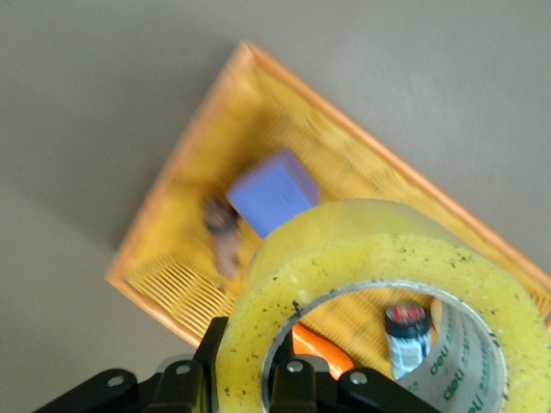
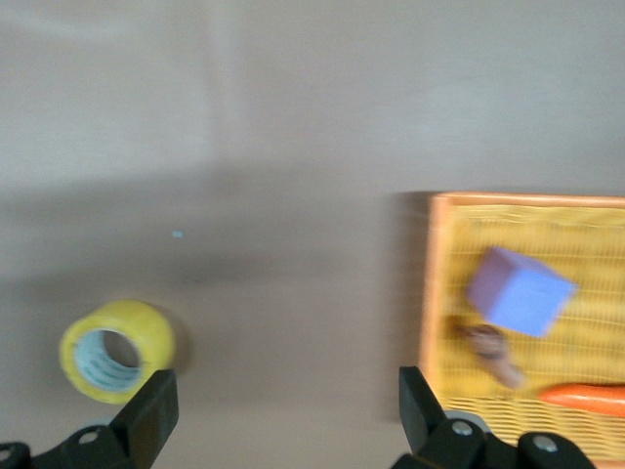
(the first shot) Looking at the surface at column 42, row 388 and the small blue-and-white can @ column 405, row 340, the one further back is the surface at column 42, row 388.
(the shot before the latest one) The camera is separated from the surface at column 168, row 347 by 0.489 metres.
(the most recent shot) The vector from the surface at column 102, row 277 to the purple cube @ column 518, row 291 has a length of 0.461 metres.
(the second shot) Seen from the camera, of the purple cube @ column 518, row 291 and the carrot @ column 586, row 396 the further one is the carrot.
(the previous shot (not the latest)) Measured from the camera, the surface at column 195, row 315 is 0.416 metres away.
